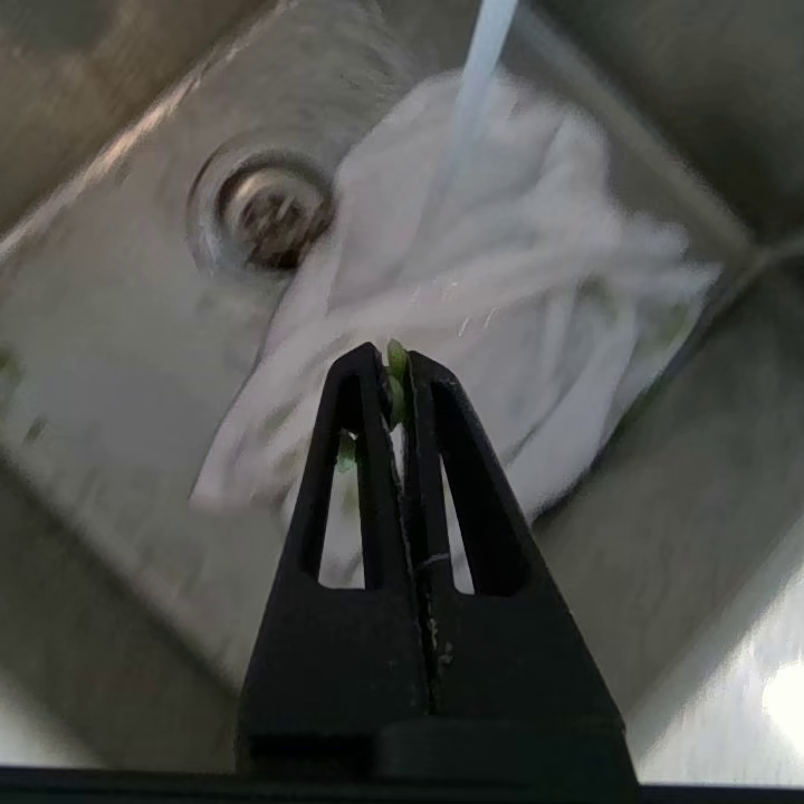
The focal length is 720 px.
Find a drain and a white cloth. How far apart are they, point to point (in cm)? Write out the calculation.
Drain: at (259, 204), depth ≈ 52.0 cm
White cloth: at (542, 292), depth ≈ 50.6 cm
Offset in the image plane ≈ 21.0 cm
Depth offset = 52.0 - 50.6 = 1.4 cm
Distance = √(offset in the image plane² + depth offset²) = √(21.0² + 1.4²) = 21.0 cm
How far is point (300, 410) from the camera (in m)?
0.485
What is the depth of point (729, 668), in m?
0.280
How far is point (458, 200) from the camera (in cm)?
51.6
